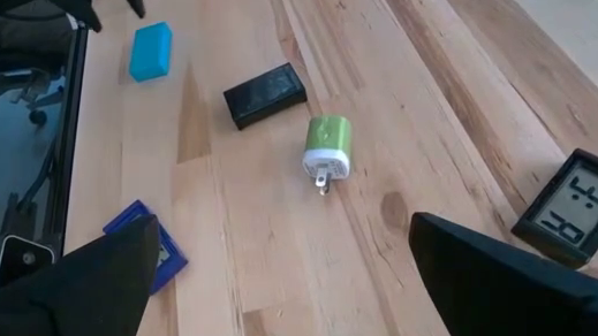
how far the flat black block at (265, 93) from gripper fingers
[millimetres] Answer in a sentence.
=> Right now, the flat black block at (265, 93) is 206 millimetres from the gripper tips.
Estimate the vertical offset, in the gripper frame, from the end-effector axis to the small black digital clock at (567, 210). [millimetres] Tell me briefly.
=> Go 41 millimetres down.
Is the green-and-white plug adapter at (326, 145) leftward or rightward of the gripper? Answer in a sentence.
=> To center on the green-and-white plug adapter at (326, 145), the arm must translate right.
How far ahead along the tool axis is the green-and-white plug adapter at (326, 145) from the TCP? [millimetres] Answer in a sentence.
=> The green-and-white plug adapter at (326, 145) lies ahead of the gripper tips, along the gripper axis, by 139 millimetres.
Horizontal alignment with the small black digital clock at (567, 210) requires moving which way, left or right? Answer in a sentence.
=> Relative to the end effector, the small black digital clock at (567, 210) falls on the right.
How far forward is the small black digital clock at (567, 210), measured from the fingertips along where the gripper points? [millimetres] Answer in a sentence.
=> Moving straight along its axis, the tool tip reaches the level of the small black digital clock at (567, 210) after 88 millimetres.
